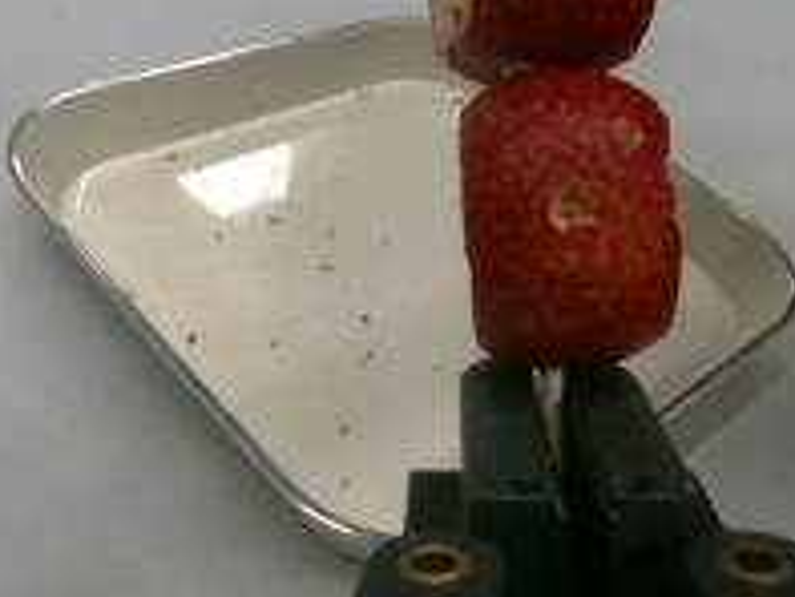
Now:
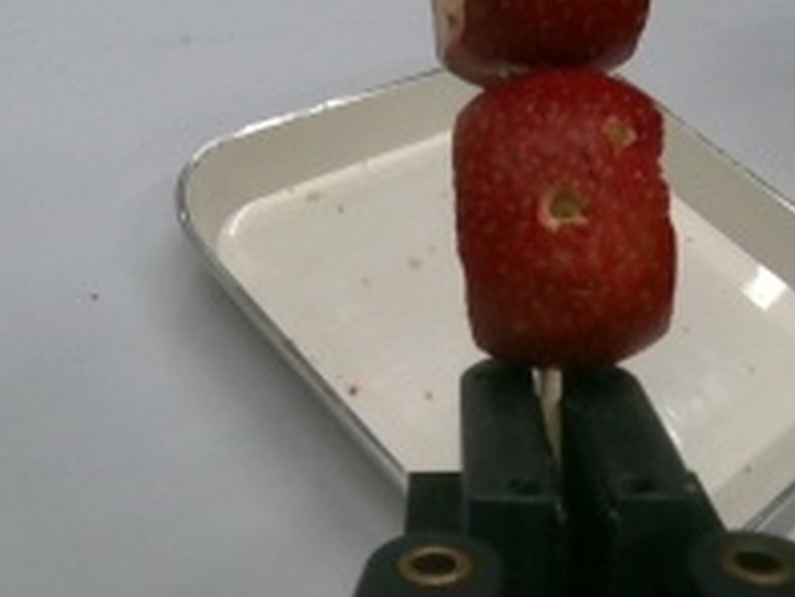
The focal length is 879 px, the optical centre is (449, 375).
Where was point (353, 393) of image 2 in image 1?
[190, 343]
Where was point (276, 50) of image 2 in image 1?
[152, 25]
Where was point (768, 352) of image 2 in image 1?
hidden
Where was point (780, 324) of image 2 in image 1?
hidden
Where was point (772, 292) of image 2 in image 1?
hidden
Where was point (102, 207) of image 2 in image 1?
out of view
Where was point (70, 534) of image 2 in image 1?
out of view
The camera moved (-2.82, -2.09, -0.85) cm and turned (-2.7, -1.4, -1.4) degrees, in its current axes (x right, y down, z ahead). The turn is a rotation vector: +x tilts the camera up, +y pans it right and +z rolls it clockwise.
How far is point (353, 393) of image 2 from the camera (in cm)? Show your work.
In image 1: (190, 343)
Lens distortion: small
Corrected for the turn = (190, 343) rotated by (2.7, 1.4, 1.4) degrees = (214, 296)
Disparity in x = 214 − 353 = -139 px
Pixels from centre = 214 − 449 = -235 px
Depth = (focal length × move right − pixels from centre × move ahead) / disparity = (879 × (-2.82) − (-235) × (-0.85)) / (-139) = (-2478.78 − 199.75) / (-139) = -2678.53 / (-139) = 19.3 cm
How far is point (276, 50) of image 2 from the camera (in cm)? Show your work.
In image 1: (152, 25)
Lens distortion: small
Corrected for the turn = (152, 25) rotated by (2.7, 1.4, 1.4) degrees = (179, -28)
Disparity in x = 179 − 276 = -97 px
Pixels from centre = 179 − 449 = -270 px
Depth = (focal length × move right − pixels from centre × move ahead) / disparity = (879 × (-2.82) − (-270) × (-0.85)) / (-97) = (-2478.78 − 229.5) / (-97) = -2708.28 / (-97) = 27.9 cm
